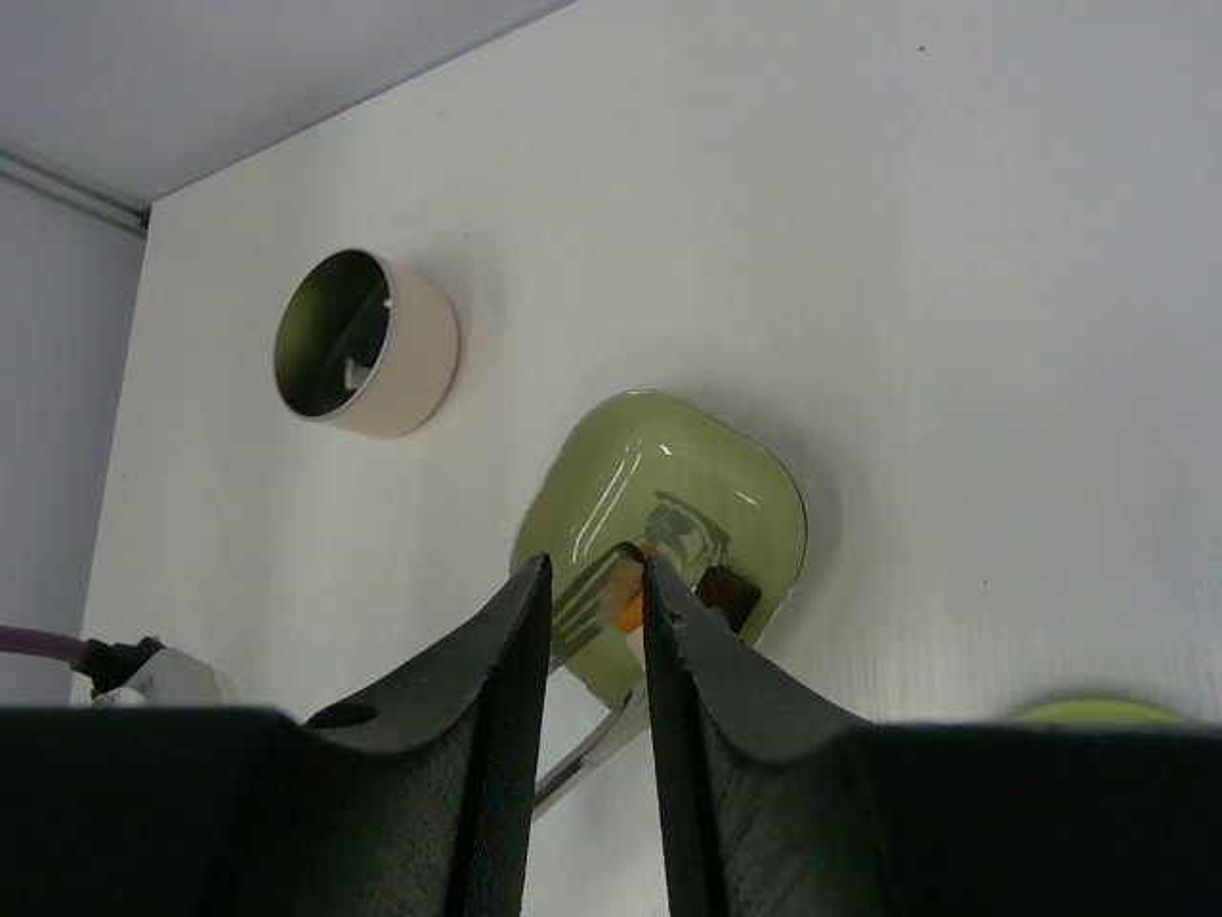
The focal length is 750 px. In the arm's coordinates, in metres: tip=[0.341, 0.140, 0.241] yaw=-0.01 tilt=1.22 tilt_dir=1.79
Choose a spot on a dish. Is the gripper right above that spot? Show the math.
Dish: pixel (659, 440)
Spot straight below the gripper: (860, 630)
Error right in the picture ≈ -0.089 m
Error up in the picture ≈ 0.099 m
Picture right, in the arm's axes = (cos(yaw), sin(yaw)) = (cos(-0.01), sin(-0.01)) = (1.000, -0.010)
Picture up, in the arm's axes = (-sin(yaw), cos(yaw)) = (0.010, 1.000)
Move = error right * picture right + error up * picture up = -0.089 * (1.000, -0.010) + 0.099 * (0.010, 1.000) = (-0.088, 0.100) m
Target = tip + move = (0.341, 0.140) + (-0.088, 0.100) = (0.253, 0.240) m
Distance to move = sqrt((-0.088)^2 + 0.100^2) = 0.133 m
Lined up (within 0.02 m)? 0.133 >= 0.02, so no
